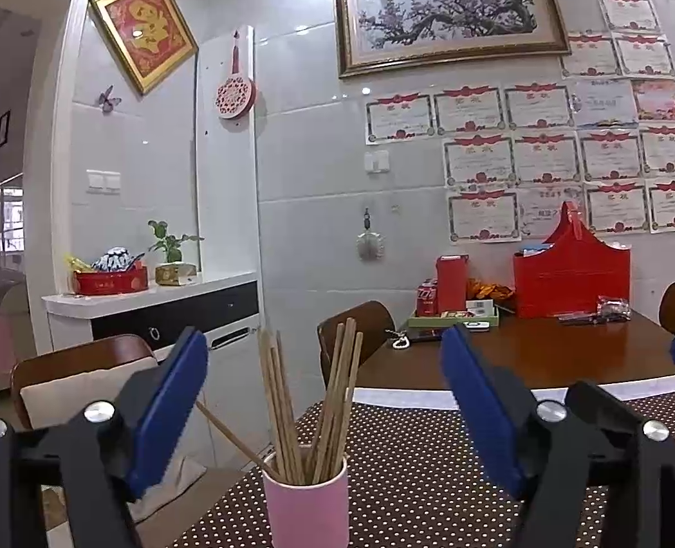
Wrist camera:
In three-dimensional space, how far apart are the brown dotted table mat at [416, 539] and the pink cup at [308, 514]? Answer: approximately 13.5 cm
Which one is farther, camera-wise: the surface at [425, 491] or the pink cup at [308, 514]? Answer: the surface at [425, 491]
nearer the camera? the brown dotted table mat at [416, 539] or the surface at [9, 437] Answer: the surface at [9, 437]
depth from camera for the surface at [90, 322] Answer: approximately 95.5 cm
Q: distance between the surface at [425, 491] and the surface at [20, 305]? Answer: approximately 279.6 cm
